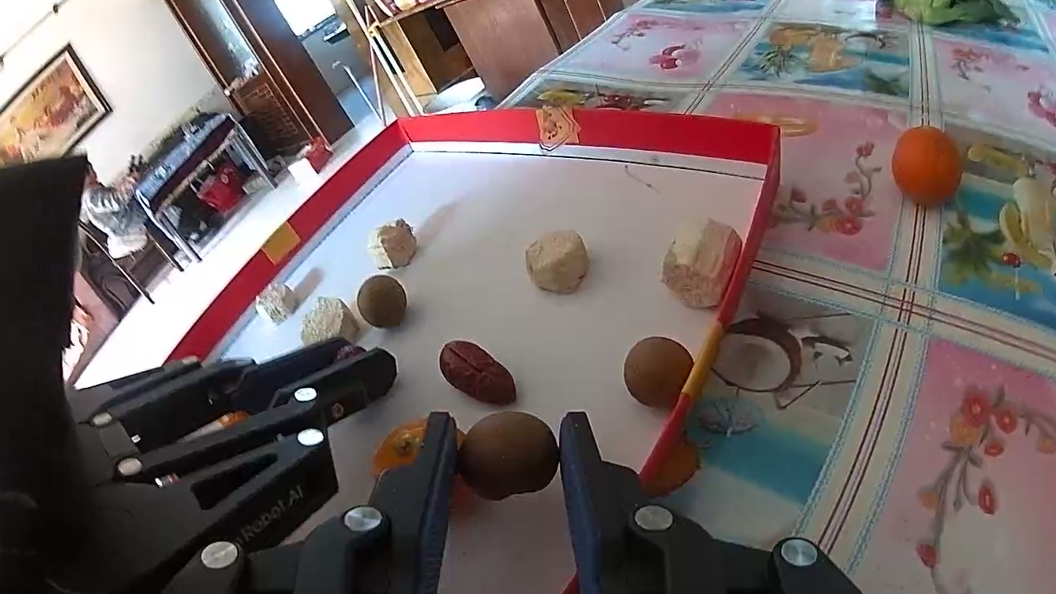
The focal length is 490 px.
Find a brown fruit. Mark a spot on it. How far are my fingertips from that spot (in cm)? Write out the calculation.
Where the fingertips would meet: at (511, 434), depth ≈ 12.9 cm
Brown fruit: at (510, 452), depth ≈ 11.2 cm
Ahead = object depth − fingertip depth = 11.2 − 12.9 = -1.7 cm
Right of the fingertips ≈ 0.0 cm
Down from the fingertips ≈ 0.0 cm
Distance = √(ahead² + right² + down²) = √((-1.7)² + 0.0² + 0.0²) = 1.7 cm
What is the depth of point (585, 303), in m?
0.183
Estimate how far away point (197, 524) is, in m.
0.077
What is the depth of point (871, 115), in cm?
19.3
